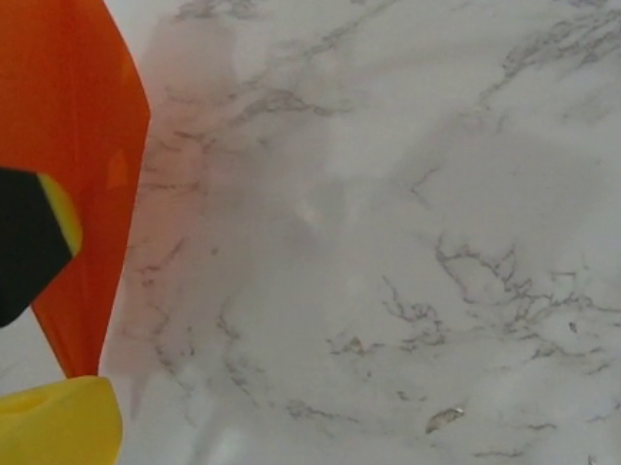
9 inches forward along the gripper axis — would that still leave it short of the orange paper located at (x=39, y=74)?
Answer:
no
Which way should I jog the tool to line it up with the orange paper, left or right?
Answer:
left
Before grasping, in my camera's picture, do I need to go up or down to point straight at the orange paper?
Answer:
up
